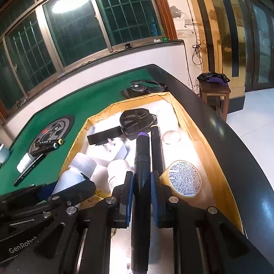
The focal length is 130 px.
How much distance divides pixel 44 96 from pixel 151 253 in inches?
66.36

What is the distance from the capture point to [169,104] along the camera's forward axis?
22.9 centimetres

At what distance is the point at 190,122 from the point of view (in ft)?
0.548

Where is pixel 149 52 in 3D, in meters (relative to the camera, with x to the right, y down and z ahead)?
(0.125, -0.881, 1.143)

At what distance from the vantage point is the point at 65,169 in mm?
168

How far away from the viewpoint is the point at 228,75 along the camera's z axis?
1.003m

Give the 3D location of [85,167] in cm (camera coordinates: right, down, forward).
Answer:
(-5.7, 3.3, 13.2)

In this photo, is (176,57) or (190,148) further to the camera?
(176,57)

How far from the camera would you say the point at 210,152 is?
0.379 ft

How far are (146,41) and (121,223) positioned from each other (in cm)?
150.9

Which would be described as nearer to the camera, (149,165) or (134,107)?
(149,165)

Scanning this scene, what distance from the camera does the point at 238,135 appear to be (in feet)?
3.389

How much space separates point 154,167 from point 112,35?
4.904ft

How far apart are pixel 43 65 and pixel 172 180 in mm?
1840

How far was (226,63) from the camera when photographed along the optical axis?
3.023ft

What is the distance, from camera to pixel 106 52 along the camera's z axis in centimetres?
115.8

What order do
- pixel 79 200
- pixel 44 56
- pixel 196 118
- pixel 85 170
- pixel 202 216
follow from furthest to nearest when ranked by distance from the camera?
pixel 44 56, pixel 196 118, pixel 85 170, pixel 79 200, pixel 202 216

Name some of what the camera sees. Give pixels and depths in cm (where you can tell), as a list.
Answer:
- purple cap [142, 160]: 12.4 cm
- pencil [29, 168]: 24.8 cm
- yellow round container [183, 179]: 10.9 cm
- white cup [2, 154]
